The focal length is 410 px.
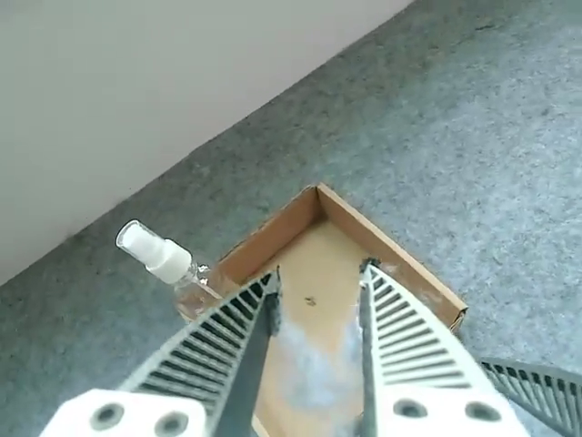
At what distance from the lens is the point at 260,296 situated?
12.8cm

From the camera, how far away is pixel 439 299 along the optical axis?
284 mm

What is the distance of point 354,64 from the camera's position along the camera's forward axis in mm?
473

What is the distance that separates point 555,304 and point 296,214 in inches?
8.03

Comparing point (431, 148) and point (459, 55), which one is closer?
point (431, 148)

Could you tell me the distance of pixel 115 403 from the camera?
77 mm

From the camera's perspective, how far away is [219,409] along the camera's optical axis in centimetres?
8.2

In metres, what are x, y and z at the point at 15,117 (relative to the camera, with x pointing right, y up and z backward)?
(-0.230, 0.083, -0.344)

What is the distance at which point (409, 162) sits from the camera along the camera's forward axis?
1.266ft

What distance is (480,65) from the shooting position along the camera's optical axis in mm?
423

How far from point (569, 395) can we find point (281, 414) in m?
0.204

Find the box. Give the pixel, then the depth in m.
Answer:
(391, 256), 0.311 m

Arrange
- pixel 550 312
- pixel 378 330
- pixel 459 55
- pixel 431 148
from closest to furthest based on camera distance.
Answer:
1. pixel 378 330
2. pixel 550 312
3. pixel 431 148
4. pixel 459 55

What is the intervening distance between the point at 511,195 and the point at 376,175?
4.47 inches

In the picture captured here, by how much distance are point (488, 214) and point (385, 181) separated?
0.301 feet

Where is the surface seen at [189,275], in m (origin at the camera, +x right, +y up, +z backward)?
(-0.064, -0.037, -0.260)

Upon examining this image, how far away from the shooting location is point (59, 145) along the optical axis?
37.9 cm

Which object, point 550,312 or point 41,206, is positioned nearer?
point 550,312
